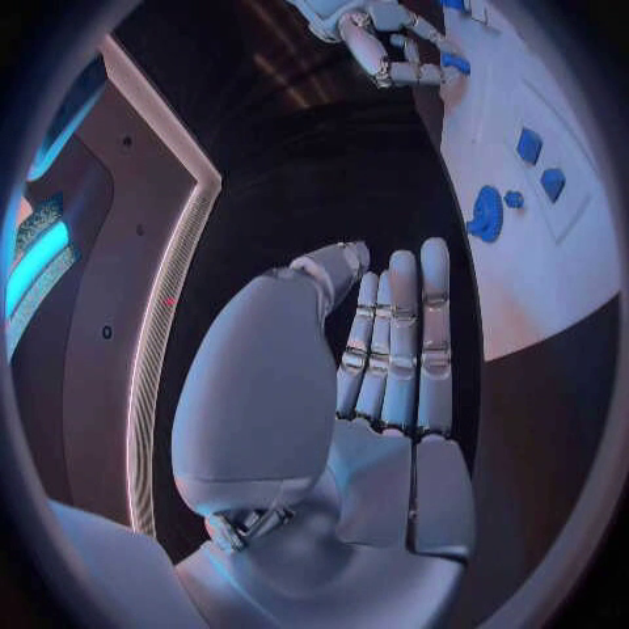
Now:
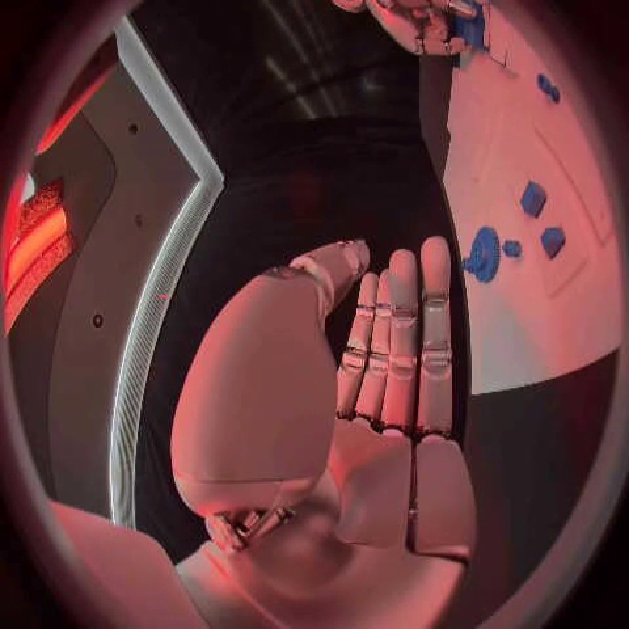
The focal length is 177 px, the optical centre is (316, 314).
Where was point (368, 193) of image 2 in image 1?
[367, 175]
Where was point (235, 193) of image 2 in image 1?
[234, 192]
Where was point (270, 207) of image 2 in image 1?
[270, 200]
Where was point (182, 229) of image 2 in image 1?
[184, 234]
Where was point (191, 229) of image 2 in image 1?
[193, 233]
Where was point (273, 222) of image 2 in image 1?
[273, 214]
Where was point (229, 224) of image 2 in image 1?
[230, 222]
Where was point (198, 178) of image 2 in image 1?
[196, 182]
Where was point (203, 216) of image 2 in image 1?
[204, 218]
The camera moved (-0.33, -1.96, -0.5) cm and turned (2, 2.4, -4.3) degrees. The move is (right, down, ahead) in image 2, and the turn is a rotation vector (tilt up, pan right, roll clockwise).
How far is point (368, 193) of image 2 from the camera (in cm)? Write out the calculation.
Match in image 1: (367, 175)
Lens distortion: too large to triangulate
Estimated depth: about 83.3 cm
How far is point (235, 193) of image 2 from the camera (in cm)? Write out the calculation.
Match in image 1: (234, 192)
Lens distortion: too large to triangulate
Estimated depth: about 132.0 cm
